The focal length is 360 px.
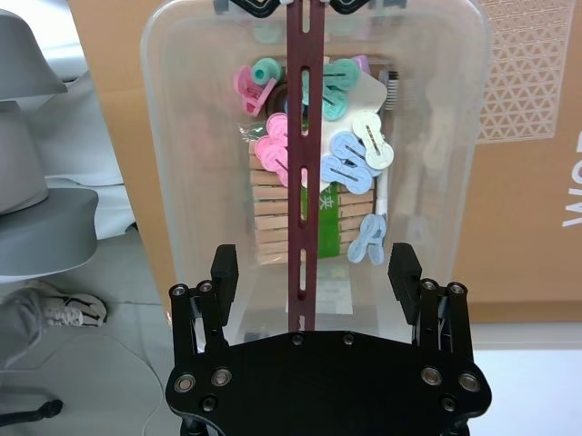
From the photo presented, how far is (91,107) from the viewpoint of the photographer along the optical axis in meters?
0.508

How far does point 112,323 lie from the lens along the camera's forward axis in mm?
1210

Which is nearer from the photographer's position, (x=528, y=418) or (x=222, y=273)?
(x=222, y=273)

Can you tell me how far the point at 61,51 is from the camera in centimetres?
49.8

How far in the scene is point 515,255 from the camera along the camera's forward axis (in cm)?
38.2

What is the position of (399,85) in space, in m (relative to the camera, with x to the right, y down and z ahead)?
(0.098, -0.119, 0.317)

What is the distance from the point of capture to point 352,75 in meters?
0.287

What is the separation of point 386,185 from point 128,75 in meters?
0.281

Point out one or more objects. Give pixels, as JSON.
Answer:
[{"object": "bar", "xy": [302, 182]}]

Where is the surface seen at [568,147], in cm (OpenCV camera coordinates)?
(26.2, -6.7, 33.2)

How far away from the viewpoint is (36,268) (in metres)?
0.393

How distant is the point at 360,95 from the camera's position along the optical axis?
298 mm

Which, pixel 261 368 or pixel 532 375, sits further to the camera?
pixel 532 375

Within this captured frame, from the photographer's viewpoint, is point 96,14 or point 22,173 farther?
point 22,173

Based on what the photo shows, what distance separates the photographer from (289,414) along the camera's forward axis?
0.098 meters

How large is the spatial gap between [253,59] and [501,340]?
1.307 feet

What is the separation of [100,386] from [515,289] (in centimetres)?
146.0

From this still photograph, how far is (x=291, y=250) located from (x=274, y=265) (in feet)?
0.507
